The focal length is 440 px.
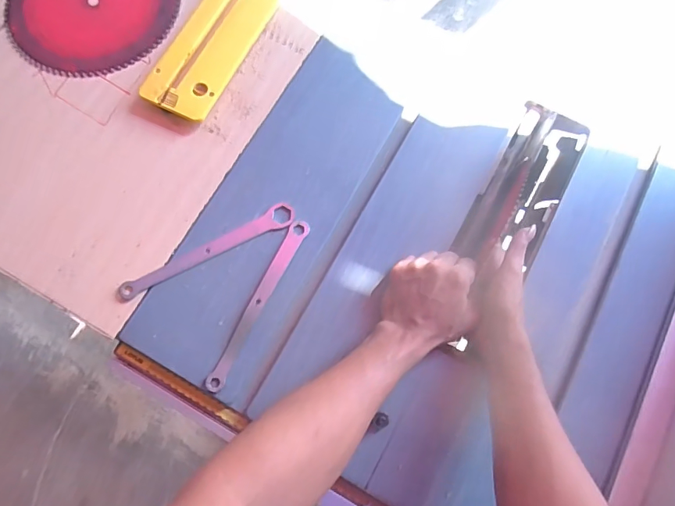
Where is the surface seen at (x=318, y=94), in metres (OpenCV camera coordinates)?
(-0.026, -0.212, 0.588)

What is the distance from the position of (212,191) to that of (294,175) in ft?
0.343

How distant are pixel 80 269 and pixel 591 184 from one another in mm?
636

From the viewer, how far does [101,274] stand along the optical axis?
0.518m

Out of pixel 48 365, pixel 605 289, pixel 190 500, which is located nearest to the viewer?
pixel 190 500

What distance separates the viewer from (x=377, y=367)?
0.412 metres

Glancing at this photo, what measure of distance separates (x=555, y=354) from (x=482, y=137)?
0.285m

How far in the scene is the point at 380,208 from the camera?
1.793 ft

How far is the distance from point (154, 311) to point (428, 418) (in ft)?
1.093

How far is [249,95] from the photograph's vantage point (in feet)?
1.923

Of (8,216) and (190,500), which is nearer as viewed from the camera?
(190,500)

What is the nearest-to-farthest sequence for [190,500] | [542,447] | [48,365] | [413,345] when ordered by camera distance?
1. [190,500]
2. [542,447]
3. [413,345]
4. [48,365]

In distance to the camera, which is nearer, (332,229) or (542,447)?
(542,447)

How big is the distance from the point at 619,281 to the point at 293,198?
1.338ft

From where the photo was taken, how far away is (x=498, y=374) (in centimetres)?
43.4

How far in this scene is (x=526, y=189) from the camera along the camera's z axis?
64.2 cm

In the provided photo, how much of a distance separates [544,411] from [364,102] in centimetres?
42.3

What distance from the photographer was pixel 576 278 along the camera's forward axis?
1.727 ft

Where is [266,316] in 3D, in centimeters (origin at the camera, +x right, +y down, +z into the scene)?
(-8.2, 7.3, 50.5)

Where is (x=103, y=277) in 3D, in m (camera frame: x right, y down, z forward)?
(-0.274, 0.029, 0.517)

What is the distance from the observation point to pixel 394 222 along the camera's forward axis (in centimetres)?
54.1

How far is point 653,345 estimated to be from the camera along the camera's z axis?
50.0cm
